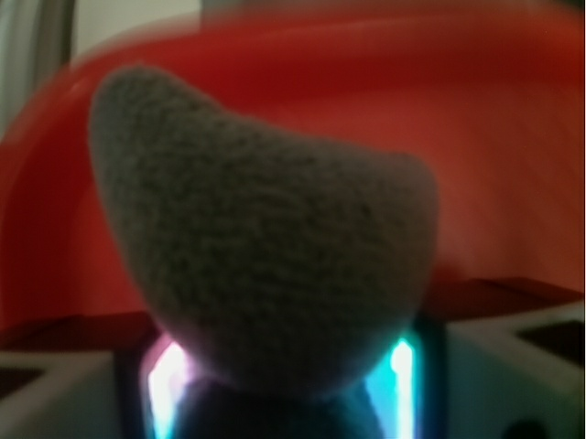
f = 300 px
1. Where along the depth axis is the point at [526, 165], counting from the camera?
roughly 0.077 m
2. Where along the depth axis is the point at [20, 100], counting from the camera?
roughly 0.089 m
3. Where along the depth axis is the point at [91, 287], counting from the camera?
roughly 0.082 m
